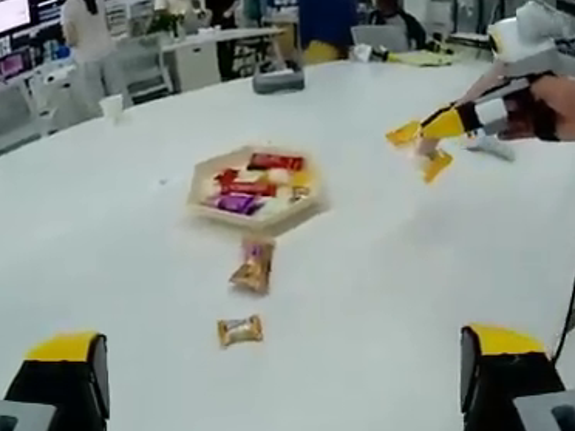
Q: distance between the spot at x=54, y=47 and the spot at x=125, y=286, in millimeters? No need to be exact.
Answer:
6275 mm.
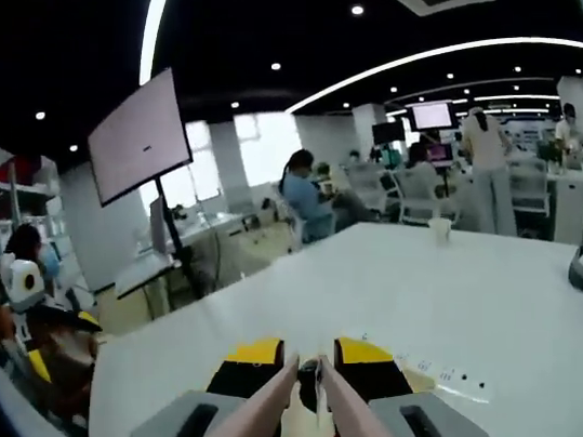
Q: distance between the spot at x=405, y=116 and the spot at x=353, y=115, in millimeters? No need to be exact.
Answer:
1457 mm.
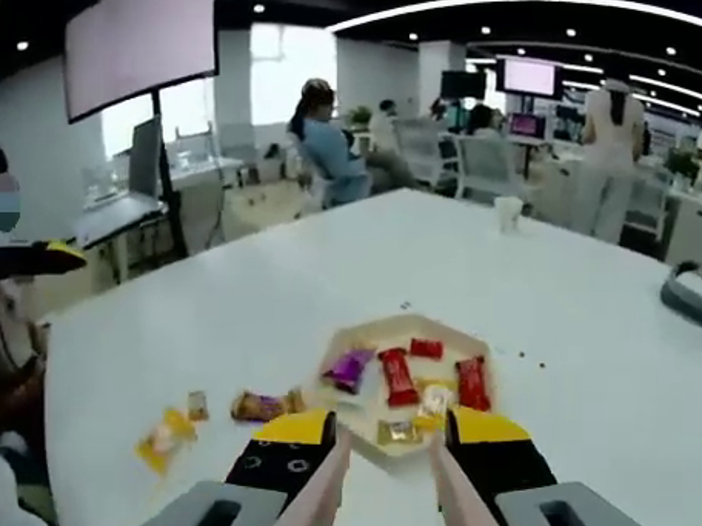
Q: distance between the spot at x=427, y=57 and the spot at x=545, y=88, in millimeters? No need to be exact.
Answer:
3968 mm.
